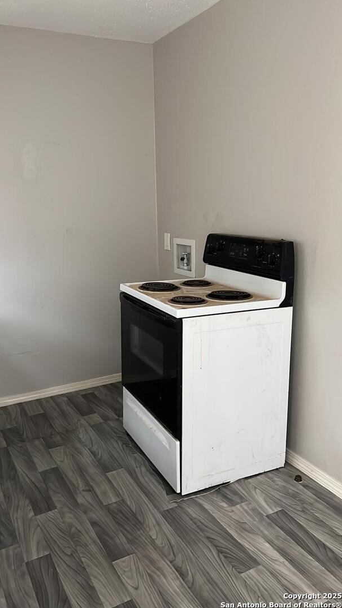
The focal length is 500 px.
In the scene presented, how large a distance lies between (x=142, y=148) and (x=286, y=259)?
164 centimetres

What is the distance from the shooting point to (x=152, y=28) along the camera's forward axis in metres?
3.00

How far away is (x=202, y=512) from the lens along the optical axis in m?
2.10

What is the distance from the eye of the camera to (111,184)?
131 inches

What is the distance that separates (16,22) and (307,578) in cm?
311

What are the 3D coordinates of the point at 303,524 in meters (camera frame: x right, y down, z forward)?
(0.53, 0.88, 2.00)

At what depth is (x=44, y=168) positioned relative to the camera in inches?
123

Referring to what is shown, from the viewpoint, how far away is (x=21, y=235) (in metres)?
3.12

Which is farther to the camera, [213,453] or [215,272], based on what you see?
[215,272]

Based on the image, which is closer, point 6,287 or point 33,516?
point 33,516

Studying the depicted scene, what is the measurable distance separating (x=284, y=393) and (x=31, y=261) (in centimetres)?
179

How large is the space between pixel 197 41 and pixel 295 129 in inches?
41.2

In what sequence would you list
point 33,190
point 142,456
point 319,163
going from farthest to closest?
point 33,190 > point 142,456 > point 319,163

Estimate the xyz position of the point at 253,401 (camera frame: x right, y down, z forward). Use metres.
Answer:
(0.37, 0.44, 2.26)

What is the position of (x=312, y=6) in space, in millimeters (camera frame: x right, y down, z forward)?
(574, -1208, 2020)

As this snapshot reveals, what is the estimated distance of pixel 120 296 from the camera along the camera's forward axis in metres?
2.67

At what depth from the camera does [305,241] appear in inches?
86.9

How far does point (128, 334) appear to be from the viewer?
261 centimetres

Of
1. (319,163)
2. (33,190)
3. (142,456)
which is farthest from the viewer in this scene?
(33,190)

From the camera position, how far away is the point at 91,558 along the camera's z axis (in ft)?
6.03

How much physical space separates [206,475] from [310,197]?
1.31 m

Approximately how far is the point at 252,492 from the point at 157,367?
70cm

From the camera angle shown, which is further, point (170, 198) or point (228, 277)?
point (170, 198)
